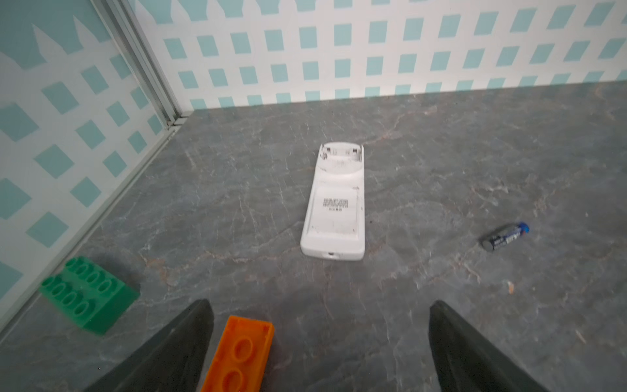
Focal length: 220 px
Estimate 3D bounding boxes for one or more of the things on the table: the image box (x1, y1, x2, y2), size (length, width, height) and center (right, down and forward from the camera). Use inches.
- white remote control: [300, 142, 365, 260]; [5.6, 2.1, 0.8]; [1.0, -0.1, 9.1] in

